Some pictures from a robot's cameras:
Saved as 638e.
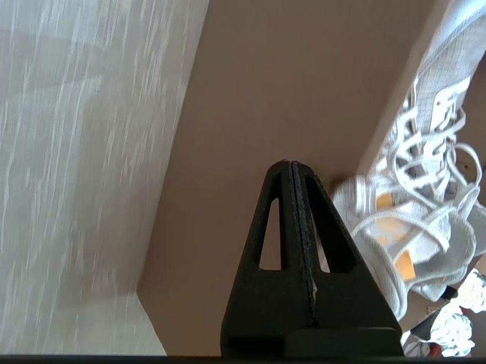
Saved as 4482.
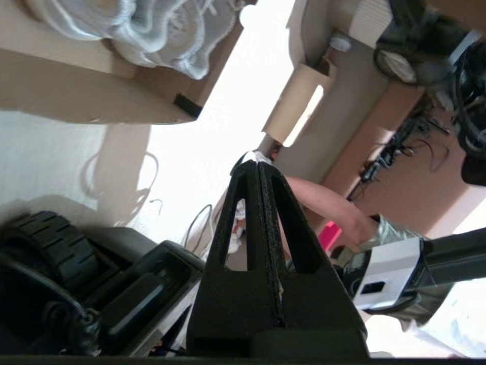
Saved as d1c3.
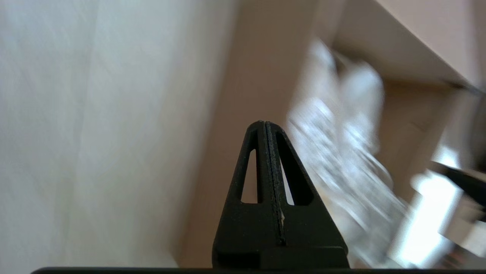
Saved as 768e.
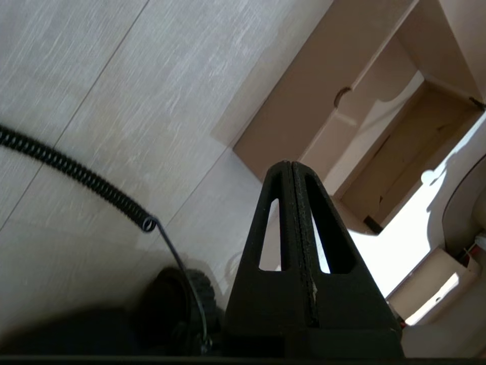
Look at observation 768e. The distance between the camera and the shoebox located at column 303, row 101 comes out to 39.4 cm.
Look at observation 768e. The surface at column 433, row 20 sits 39.9 cm from the camera.
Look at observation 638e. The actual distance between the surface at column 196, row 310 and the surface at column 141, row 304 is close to 7.4 cm.
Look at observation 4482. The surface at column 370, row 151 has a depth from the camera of 129.2 cm.
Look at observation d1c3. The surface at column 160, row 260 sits 28.0 cm from the camera.
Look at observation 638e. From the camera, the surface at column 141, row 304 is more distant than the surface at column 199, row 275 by 5.4 cm.
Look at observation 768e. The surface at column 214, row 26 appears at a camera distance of 34.4 cm.
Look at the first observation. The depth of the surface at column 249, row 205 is 15.5 cm.
